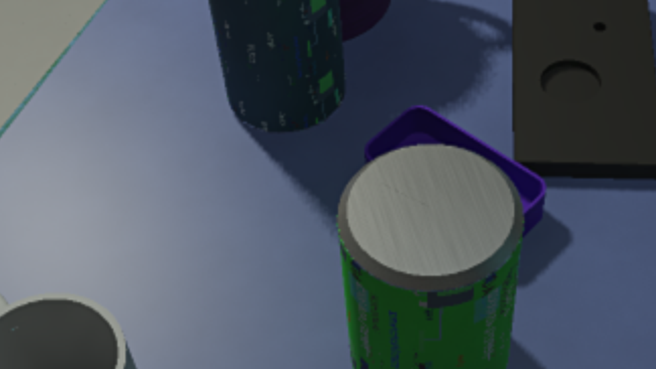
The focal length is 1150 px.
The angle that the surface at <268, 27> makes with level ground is 90°.
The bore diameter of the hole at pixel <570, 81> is 33 millimetres.
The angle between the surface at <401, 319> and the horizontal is 90°.
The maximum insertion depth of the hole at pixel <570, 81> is 5 millimetres.
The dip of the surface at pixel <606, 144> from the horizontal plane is 0°.
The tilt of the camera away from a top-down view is 40°.
